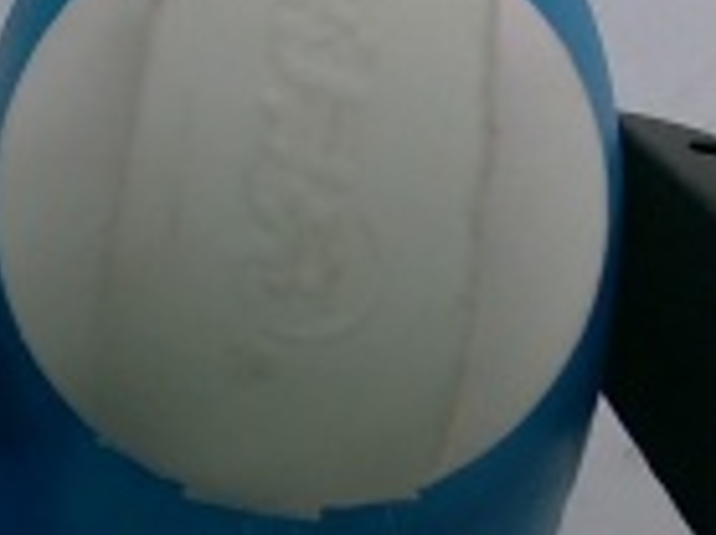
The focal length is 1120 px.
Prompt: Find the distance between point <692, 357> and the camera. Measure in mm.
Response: About 97 millimeters

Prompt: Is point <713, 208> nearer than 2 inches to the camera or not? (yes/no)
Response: No

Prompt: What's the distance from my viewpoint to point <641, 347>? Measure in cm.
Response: About 10 centimeters

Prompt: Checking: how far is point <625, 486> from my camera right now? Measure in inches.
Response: About 10 inches

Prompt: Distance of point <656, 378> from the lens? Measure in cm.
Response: About 10 centimeters

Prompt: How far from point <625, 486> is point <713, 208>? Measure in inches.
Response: About 7 inches

